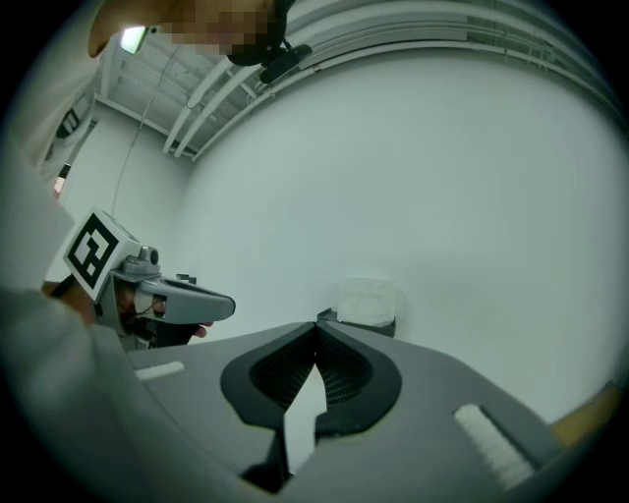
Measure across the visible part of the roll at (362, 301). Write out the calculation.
Physical size ~ 12.0 cm
Opposite edges: (339, 298), (396, 306)
Size in the image = sqrt((396 - 339)**2 + (306 - 298)**2) = 58 px
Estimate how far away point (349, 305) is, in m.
0.29
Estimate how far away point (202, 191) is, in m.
1.10
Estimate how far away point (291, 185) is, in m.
0.55
